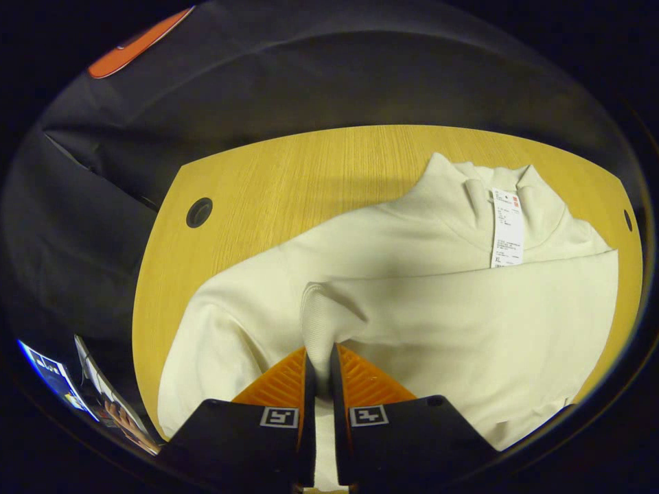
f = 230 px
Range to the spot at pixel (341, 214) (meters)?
Depth: 0.222 m.

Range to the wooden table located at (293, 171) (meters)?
Depth: 0.279 m.

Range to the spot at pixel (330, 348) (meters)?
Depth: 0.137 m.

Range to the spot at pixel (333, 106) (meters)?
Depth: 0.260 m.

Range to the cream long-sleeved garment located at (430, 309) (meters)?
Depth: 0.168 m.

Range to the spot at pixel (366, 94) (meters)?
Depth: 0.236 m.

